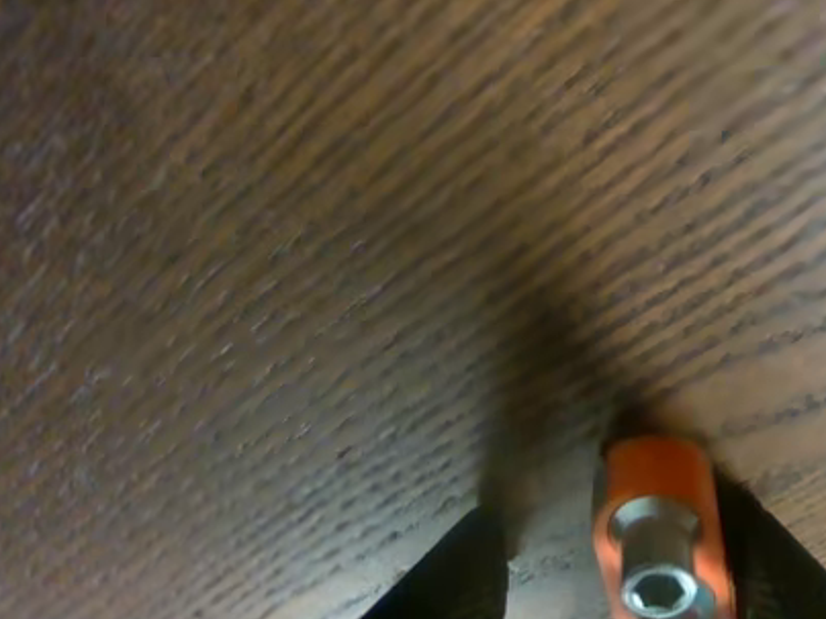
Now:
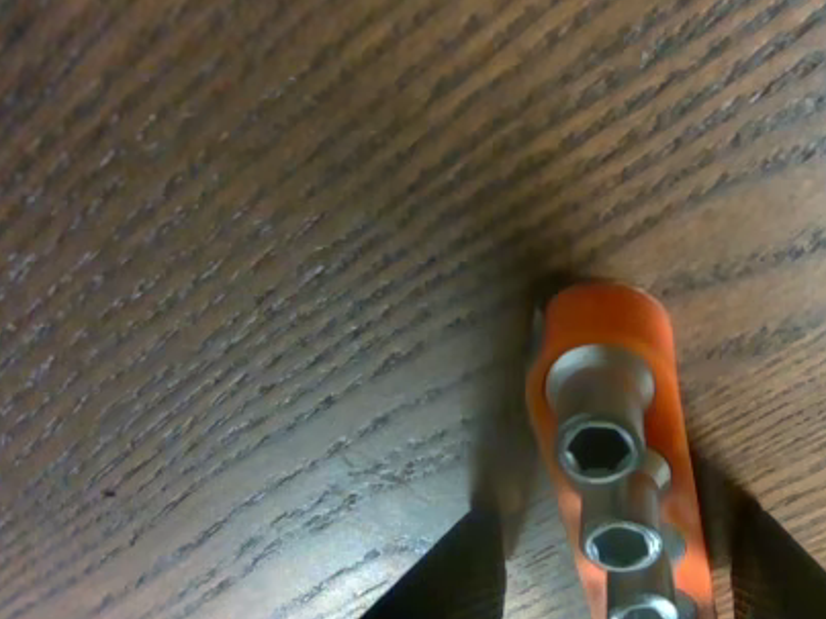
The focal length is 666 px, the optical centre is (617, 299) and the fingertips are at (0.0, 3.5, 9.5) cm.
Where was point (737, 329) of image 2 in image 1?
[744, 475]
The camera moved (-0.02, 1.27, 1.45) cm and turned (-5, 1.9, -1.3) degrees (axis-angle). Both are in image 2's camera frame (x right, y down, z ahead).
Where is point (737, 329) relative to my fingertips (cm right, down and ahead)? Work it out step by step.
Match in image 1: (744, 475)
Lens distortion: small
With the camera's turn undone = (744, 475) rotated by (5, -1.9, 1.3) degrees = (716, 416)
Shift in y = 416 - 329 = 87 px
Pixels from centre = 416 - 299 = 117 px
Depth = (focal length * move down - pixels from centre * move ahead) / shift = (666 * 1.27 - 117 * 1.45) / 87 = (845.82 - 169.65) / 87 = 676.17 / 87 = 7.8 cm
Right of the camera = (x - centre x) * depth / focal length = (737 - 617) * 7.8 / 666 = 1.4 cm
Down from the camera = (y - centre y) * depth / focal length = (329 - 299) * 7.8 / 666 = 0.4 cm
Offset = (right, down, depth) - fingertips = (1.4, 0.4, 7.8) - (0.0, 3.5, 9.5) = (1.4, -3.1, -1.7) cm
Between the fingers? no
